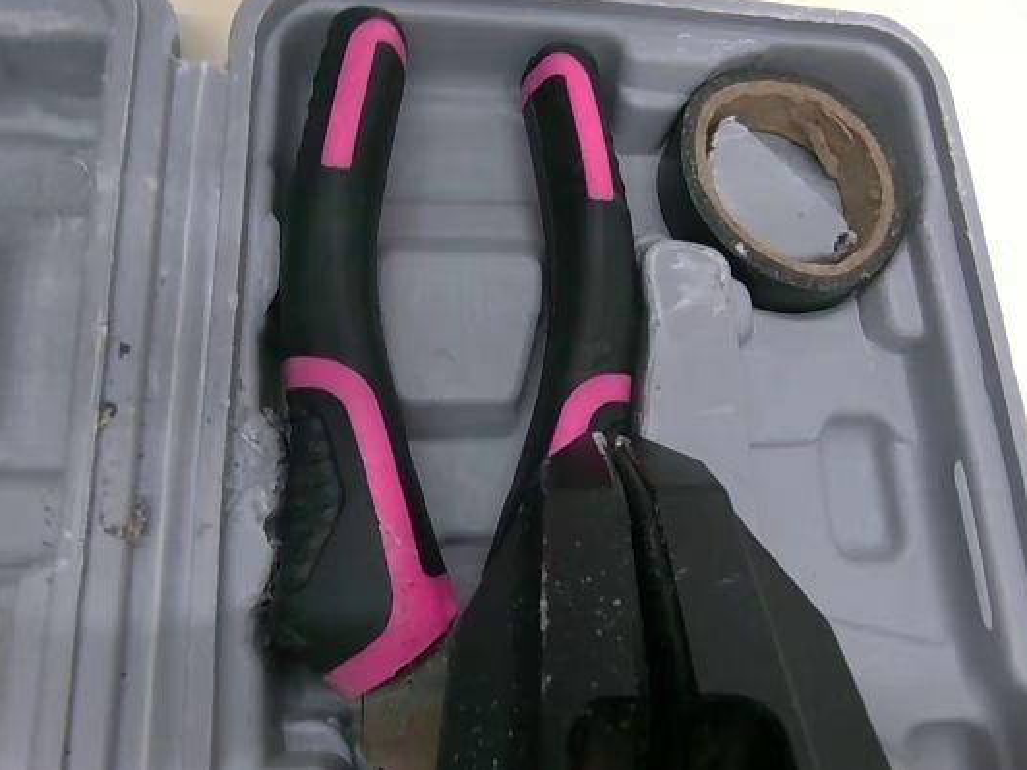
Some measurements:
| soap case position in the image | Can't see any soap case |
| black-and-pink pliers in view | Yes |
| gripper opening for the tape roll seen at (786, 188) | 1.7 in |
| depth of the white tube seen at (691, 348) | Not visible |
